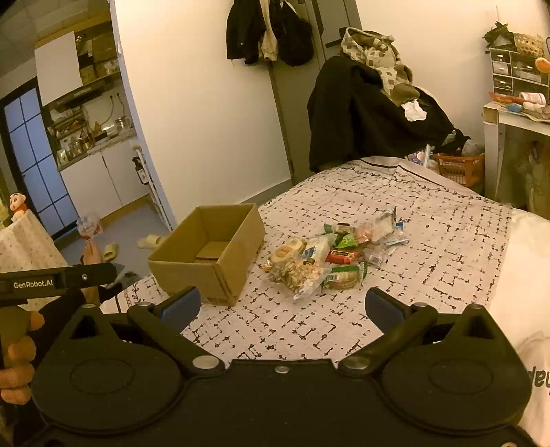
How far away does the spot at (204, 140) sit from the point where this was shot? Tell me briefly.
Seen from the camera, the spot at (204, 140) lies at a depth of 142.0 cm.
Can you tell how far the spot at (373, 124) is from the camera? Tell me briefly.
From where the picture was taken, the spot at (373, 124) is about 66.4 cm away.
What is the distance between the camera and the spot at (283, 322)? Tell me briefly.
The depth of the spot at (283, 322) is 35.9 cm.
How far away from the viewer does the spot at (406, 121) sit? Tell me briefly.
Looking through the camera, the spot at (406, 121) is about 68.6 cm away.
